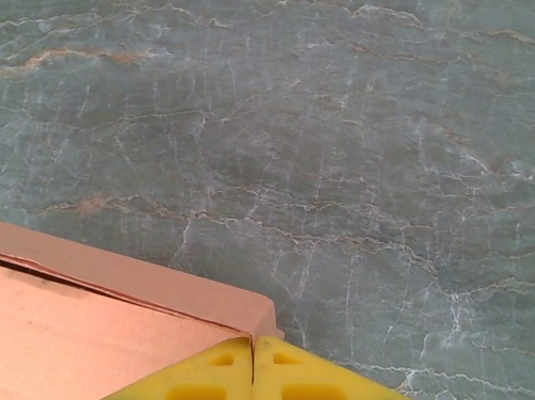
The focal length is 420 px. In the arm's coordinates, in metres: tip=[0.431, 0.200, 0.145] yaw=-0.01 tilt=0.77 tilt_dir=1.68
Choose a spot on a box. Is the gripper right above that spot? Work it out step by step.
Box: at (33, 323)
Spot straight below the gripper: (283, 345)
Offset right in the image ≈ -0.069 m
Offset up in the image ≈ 0.008 m
Image right, in the arm's axes = (cos(yaw), sin(yaw)) = (cos(-0.01), sin(-0.01)) = (1.000, -0.010)
Image up, in the arm's axes = (-sin(yaw), cos(yaw)) = (0.010, 1.000)
Move = offset right * image right + offset up * image up = -0.069 * (1.000, -0.010) + 0.008 * (0.010, 1.000) = (-0.069, 0.009) m
Target = tip + move = (0.431, 0.200) + (-0.069, 0.009) = (0.362, 0.209) m
Distance to move = sqrt((-0.069)^2 + 0.009^2) = 0.070 m
Lined up (within 0.02 m)? 0.070 >= 0.02, so no
